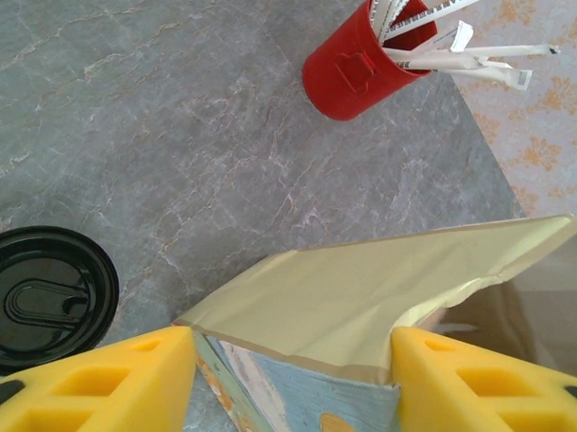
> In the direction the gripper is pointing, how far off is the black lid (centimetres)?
12.8 centimetres
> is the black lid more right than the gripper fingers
no
